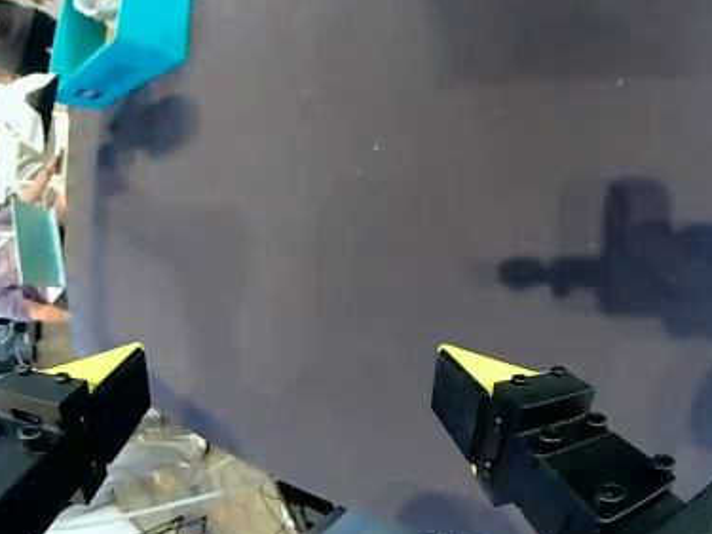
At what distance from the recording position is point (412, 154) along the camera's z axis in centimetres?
38.7

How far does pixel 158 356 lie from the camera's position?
0.66 m

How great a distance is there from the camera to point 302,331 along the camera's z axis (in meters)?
0.48

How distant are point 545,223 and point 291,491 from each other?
107.8cm

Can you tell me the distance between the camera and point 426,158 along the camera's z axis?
380mm

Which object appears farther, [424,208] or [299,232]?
[299,232]

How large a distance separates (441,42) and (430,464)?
0.45 meters

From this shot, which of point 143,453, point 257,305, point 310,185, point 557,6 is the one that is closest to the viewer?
point 557,6

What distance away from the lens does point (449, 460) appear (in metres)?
0.40

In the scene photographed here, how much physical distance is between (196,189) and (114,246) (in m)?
0.31

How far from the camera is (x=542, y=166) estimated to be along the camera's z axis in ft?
1.07

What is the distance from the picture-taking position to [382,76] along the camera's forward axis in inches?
15.38

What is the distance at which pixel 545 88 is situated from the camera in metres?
0.31

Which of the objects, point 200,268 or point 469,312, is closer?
point 469,312

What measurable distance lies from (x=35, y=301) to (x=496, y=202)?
78.56 inches

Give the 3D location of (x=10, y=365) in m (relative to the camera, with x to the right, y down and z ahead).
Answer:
(-4.301, 1.512, 3.611)

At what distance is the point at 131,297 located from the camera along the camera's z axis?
69.2 centimetres

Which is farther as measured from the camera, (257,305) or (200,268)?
(200,268)

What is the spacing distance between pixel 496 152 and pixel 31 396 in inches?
14.62

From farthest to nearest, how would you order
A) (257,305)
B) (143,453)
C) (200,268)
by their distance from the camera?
1. (143,453)
2. (200,268)
3. (257,305)

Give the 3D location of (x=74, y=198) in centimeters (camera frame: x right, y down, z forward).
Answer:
(-71.2, -15.5, 82.6)

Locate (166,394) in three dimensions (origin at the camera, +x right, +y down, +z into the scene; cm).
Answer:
(-34.3, 25.1, 66.5)

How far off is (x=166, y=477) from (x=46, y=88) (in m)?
2.68
